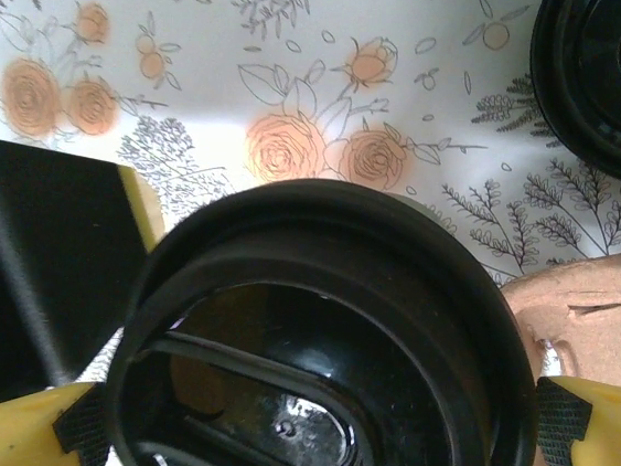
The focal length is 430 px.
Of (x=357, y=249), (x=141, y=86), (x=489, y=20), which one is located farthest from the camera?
(x=141, y=86)

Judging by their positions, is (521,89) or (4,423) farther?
(521,89)

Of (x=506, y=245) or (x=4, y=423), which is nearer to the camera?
(x=4, y=423)

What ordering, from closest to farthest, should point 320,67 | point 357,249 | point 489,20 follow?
1. point 357,249
2. point 489,20
3. point 320,67

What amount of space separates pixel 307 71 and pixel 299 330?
5.51 inches

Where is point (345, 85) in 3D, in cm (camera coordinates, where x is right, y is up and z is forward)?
(1.5, 6.1, 17.9)

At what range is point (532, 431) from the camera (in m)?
0.075

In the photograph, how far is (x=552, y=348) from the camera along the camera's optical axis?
0.570 ft

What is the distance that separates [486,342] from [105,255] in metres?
0.095

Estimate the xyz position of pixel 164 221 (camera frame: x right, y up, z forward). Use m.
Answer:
(-0.074, 0.006, 0.221)

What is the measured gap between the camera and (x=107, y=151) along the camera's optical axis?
0.223 meters

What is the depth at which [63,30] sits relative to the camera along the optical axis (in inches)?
8.53

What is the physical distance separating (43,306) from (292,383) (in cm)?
6.5

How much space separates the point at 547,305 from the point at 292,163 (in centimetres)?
12.1

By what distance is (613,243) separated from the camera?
0.160 m

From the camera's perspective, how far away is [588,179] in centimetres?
15.9

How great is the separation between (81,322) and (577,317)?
17.3cm

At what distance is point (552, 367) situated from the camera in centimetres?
17.5

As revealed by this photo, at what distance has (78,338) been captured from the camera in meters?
0.106

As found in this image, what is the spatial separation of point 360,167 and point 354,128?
0.054 ft

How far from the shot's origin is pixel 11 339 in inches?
3.97

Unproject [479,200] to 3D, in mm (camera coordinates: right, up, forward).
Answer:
(68, 13, 172)

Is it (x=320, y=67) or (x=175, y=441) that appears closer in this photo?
(x=175, y=441)
